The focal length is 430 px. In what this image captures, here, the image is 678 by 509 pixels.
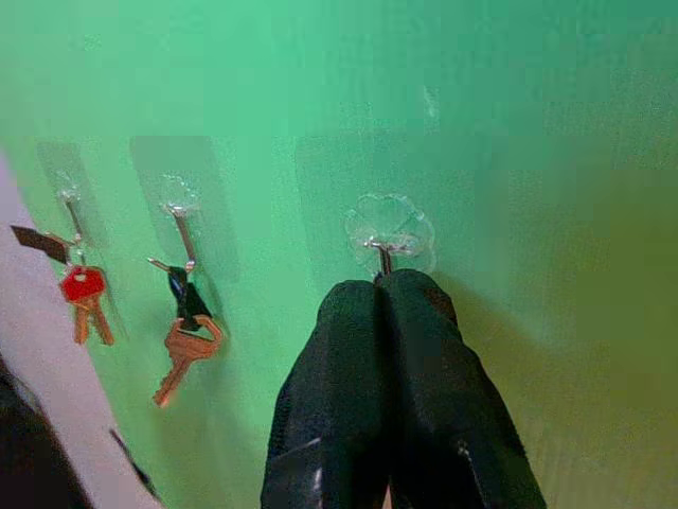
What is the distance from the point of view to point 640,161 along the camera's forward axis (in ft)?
0.236

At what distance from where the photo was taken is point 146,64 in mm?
142

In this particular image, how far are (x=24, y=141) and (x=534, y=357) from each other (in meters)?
0.274

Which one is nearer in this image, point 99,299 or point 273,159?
point 273,159

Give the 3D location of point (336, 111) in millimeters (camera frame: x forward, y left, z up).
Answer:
(104, 1, 33)

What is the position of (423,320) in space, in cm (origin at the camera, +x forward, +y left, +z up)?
(7.7, -1.5, -1.3)

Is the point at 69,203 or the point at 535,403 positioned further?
the point at 69,203

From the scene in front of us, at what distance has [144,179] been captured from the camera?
0.171m

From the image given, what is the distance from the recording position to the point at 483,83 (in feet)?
0.267

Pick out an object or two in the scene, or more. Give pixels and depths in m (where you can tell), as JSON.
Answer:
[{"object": "orange key", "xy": [182, 350], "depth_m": 0.170}, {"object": "clear suction-cup hook", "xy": [388, 235]}]

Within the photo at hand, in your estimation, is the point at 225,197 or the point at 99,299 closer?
the point at 225,197

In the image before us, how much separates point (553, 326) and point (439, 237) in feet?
0.102

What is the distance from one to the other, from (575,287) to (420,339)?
38 millimetres

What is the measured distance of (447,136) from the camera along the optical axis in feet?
0.294

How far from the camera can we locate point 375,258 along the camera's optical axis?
4.51 inches

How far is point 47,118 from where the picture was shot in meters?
0.208

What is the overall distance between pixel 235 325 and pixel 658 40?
0.496 ft

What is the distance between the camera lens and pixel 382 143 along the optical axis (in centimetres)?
10.0
